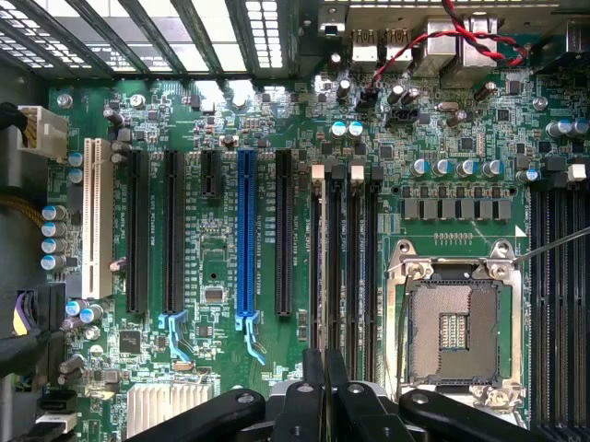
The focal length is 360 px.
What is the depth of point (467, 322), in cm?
20.2
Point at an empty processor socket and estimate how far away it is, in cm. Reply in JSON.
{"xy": [453, 327], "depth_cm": 20.3}
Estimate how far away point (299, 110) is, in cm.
20.7
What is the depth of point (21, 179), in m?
0.20
